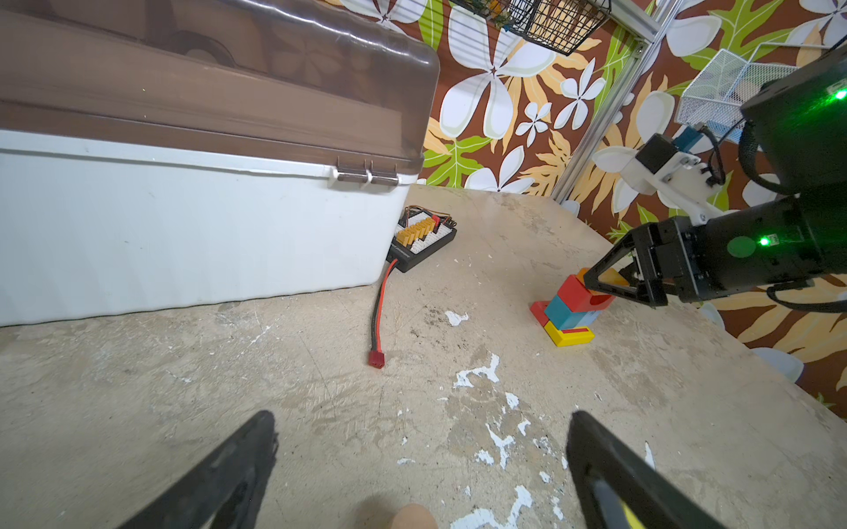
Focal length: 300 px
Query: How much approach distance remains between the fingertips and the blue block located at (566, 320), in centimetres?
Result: 22.1 centimetres.
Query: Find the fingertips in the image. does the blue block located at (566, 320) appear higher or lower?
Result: Higher.
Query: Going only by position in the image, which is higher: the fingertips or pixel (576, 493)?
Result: The fingertips.
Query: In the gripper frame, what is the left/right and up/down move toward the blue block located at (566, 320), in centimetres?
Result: 17.5 centimetres to the right, 12.8 centimetres down.
